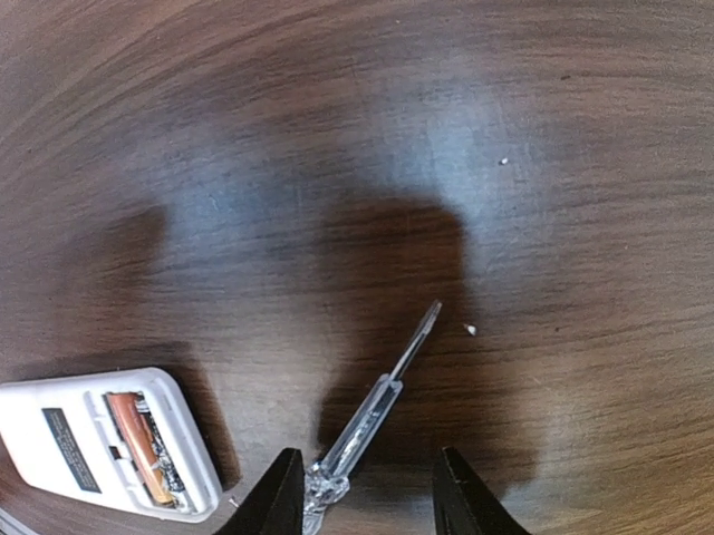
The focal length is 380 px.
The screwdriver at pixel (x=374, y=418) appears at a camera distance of 9.6 centimetres.
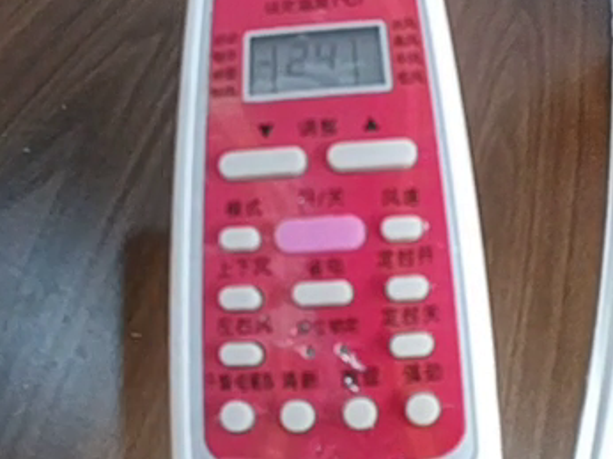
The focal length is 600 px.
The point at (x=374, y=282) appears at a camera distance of 9.4 centimetres.
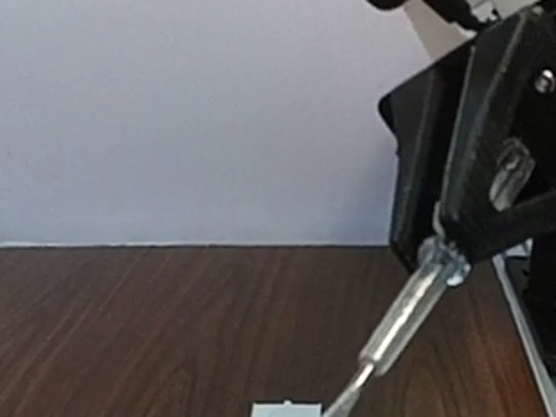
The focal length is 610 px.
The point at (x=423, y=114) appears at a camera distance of 17.6 centimetres.
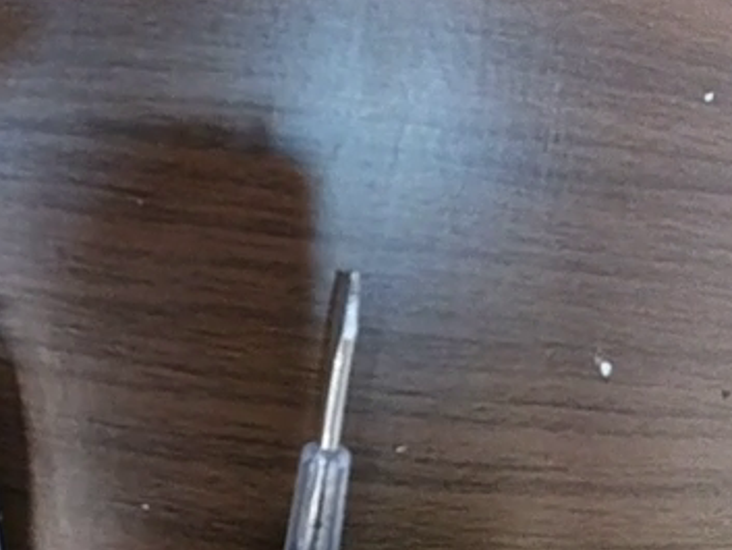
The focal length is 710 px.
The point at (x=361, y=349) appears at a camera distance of 9.2 centimetres.
